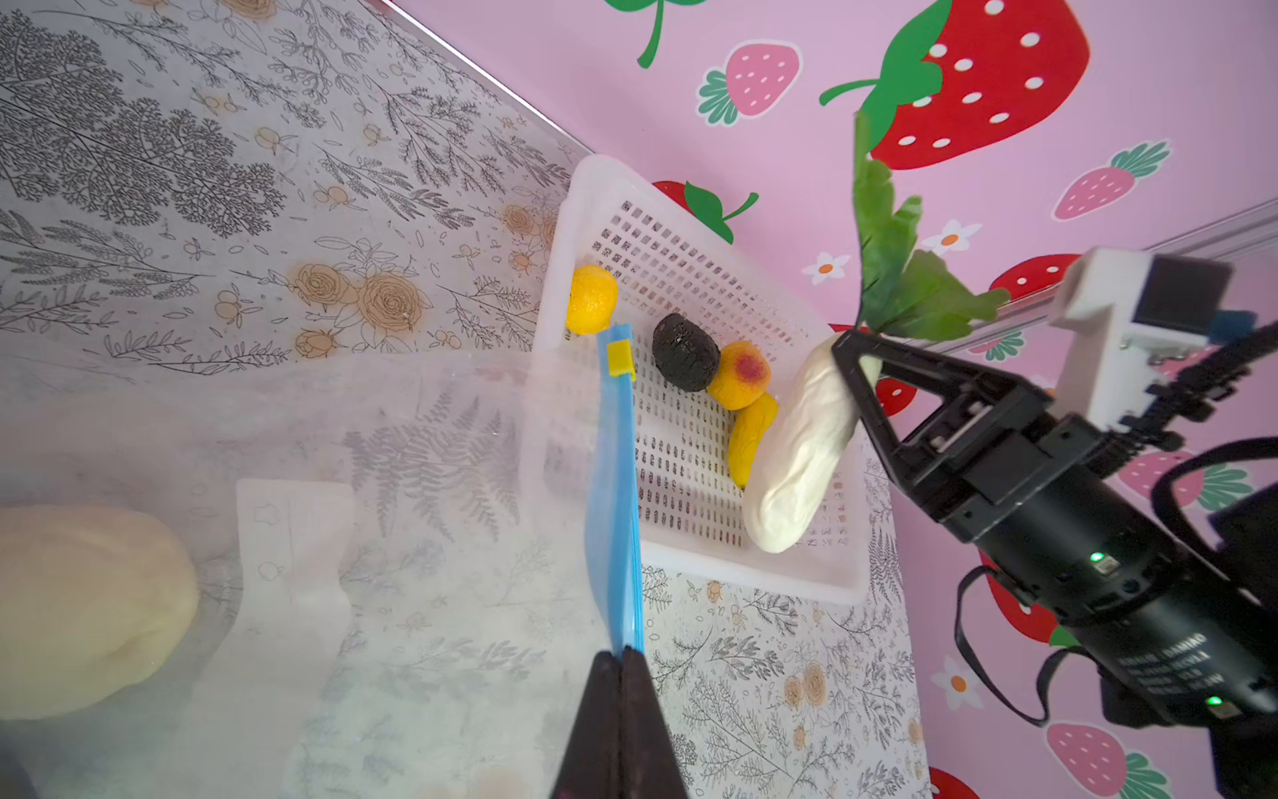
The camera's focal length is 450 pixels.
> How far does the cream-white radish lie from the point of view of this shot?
254 millimetres.
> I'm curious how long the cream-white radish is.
105 millimetres.
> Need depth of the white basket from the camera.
298 millimetres.
